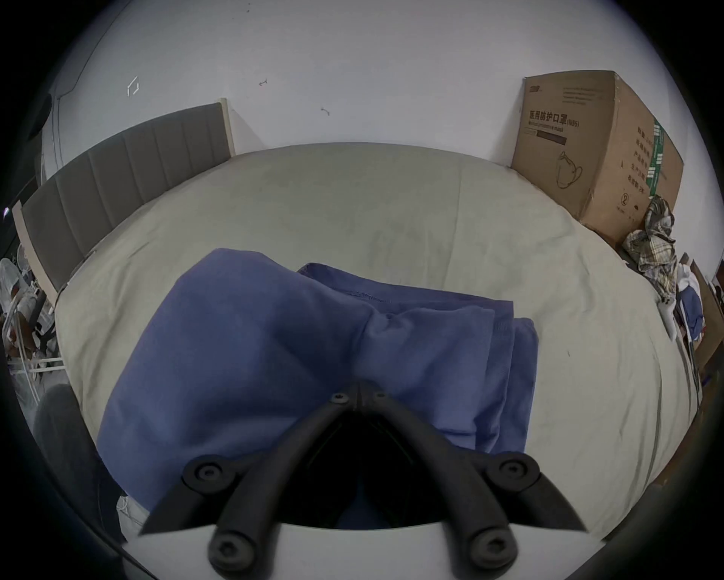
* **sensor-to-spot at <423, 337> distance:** 117 mm
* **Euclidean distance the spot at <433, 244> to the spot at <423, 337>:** 141 mm
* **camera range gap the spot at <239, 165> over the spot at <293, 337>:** 510 mm
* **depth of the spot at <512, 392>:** 109 mm
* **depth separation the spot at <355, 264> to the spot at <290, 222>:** 62 mm
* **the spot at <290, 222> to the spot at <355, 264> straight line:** 125 mm
